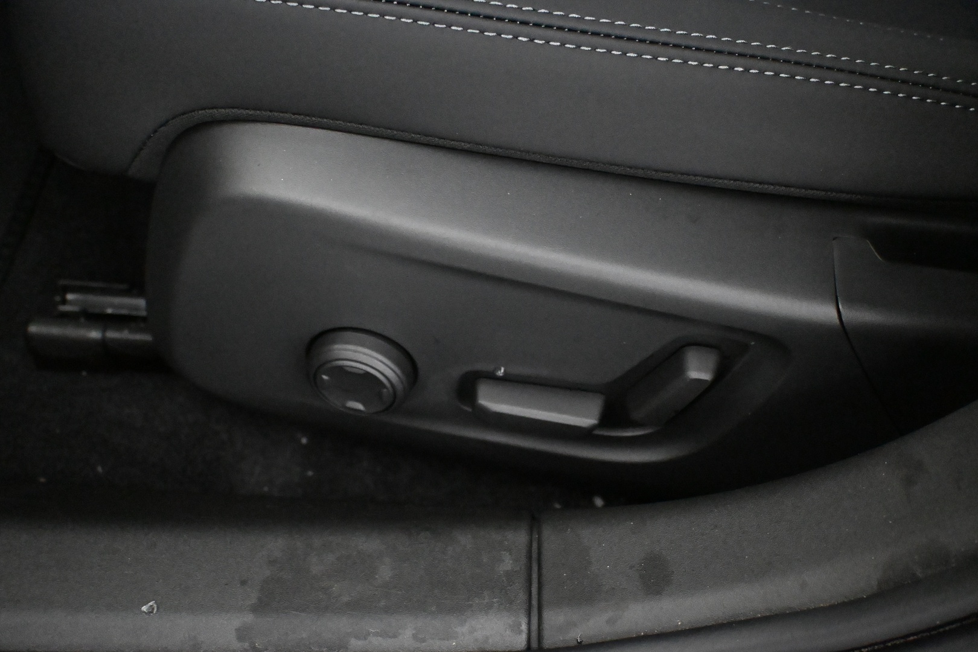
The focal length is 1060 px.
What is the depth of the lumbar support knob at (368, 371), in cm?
49.7
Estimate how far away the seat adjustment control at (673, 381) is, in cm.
48.7
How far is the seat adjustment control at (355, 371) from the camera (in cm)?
49.7
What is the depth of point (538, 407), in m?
0.50
